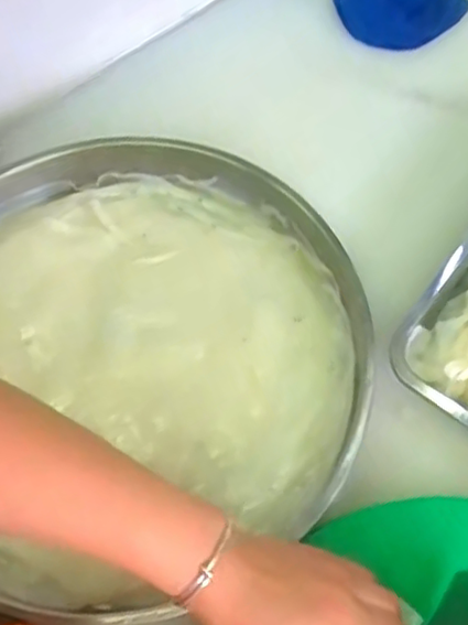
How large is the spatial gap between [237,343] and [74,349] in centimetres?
14.4

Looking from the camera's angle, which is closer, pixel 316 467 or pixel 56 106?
pixel 316 467

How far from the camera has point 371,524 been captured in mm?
548

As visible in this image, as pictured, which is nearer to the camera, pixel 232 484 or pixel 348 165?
pixel 232 484

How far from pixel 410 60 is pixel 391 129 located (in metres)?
0.120

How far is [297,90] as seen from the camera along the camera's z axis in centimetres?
75.0

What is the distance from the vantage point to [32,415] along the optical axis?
0.401m

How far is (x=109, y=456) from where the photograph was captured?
1.445 feet

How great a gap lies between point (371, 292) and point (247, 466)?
0.197 m

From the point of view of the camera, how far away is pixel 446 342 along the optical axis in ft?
2.024

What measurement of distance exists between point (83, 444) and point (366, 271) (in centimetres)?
34.4

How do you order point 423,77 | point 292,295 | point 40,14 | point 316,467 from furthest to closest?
1. point 423,77
2. point 40,14
3. point 292,295
4. point 316,467

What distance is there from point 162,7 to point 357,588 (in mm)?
647

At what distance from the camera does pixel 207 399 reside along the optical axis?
2.052 feet

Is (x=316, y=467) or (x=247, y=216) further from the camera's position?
(x=247, y=216)

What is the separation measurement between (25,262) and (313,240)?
0.269m

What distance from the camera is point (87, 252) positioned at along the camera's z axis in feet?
2.221

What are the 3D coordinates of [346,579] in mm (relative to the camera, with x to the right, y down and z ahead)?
(76, 180, 477)

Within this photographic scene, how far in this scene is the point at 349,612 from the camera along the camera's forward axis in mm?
458

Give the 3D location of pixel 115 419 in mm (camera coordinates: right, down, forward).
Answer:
(-102, 92, 623)

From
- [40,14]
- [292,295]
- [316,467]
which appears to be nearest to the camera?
[316,467]

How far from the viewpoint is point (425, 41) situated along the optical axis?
827mm

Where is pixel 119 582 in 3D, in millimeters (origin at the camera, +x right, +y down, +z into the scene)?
(-88, 208, 557)
